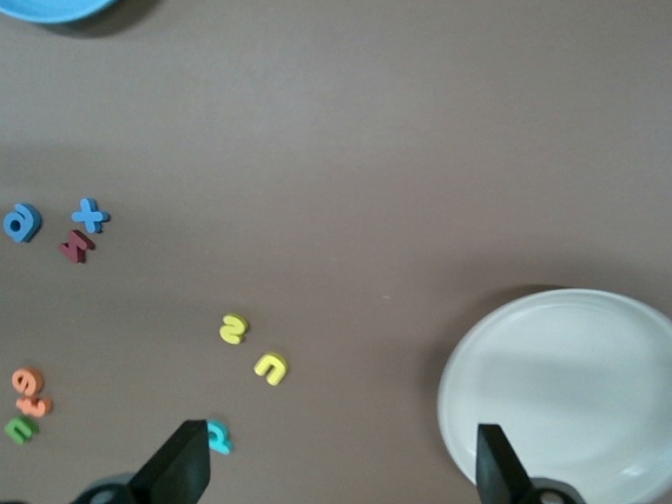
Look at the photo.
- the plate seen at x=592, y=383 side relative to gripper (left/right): right
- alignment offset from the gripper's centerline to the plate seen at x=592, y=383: right by 186 millimeters, down by 56 millimeters
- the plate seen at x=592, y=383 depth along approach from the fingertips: 194 millimeters
